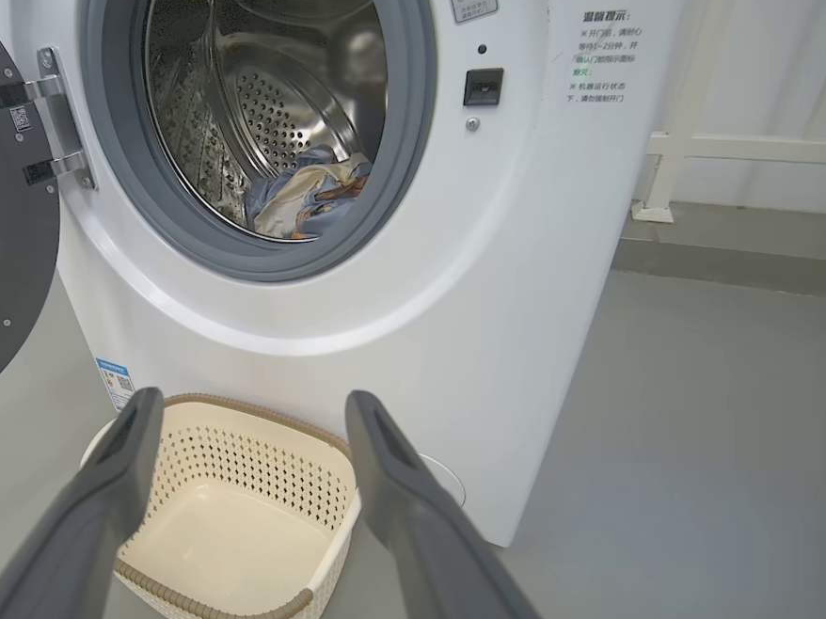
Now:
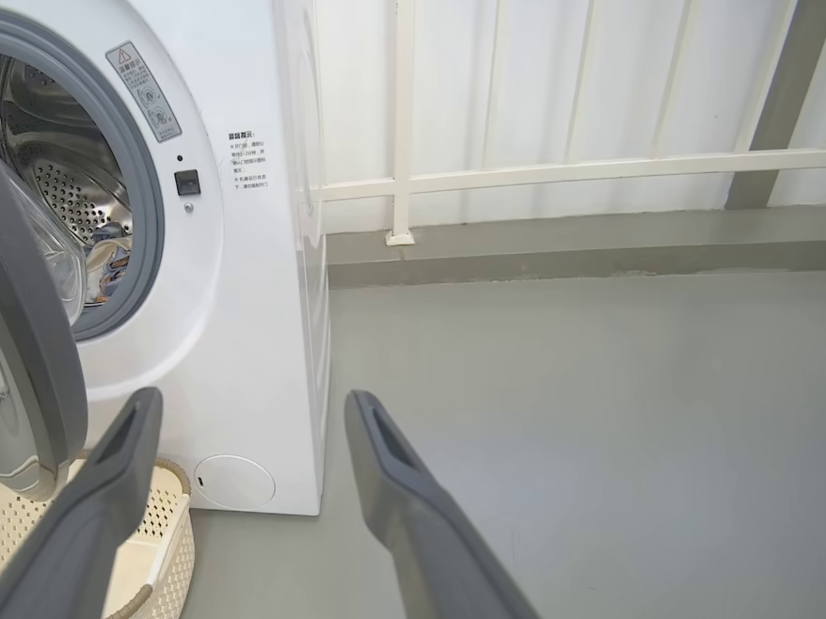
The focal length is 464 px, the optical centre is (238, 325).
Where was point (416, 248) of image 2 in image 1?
[672, 229]
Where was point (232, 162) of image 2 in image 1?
[576, 58]
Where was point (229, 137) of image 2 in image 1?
[583, 18]
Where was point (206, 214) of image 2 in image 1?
[498, 135]
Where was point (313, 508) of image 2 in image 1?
[505, 538]
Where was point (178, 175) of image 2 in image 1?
[472, 75]
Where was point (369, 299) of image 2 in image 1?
hidden
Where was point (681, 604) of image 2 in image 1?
out of view
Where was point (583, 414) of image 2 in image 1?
out of view
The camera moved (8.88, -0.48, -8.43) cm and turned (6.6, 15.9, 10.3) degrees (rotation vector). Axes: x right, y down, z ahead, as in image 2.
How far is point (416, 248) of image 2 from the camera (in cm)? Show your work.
In image 1: (672, 229)
Lens distortion: too large to triangulate
Depth by eye ≈ 119.6 cm
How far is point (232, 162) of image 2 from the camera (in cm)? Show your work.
In image 1: (576, 58)
Lens distortion: too large to triangulate
Depth by eye ≈ 38.7 cm
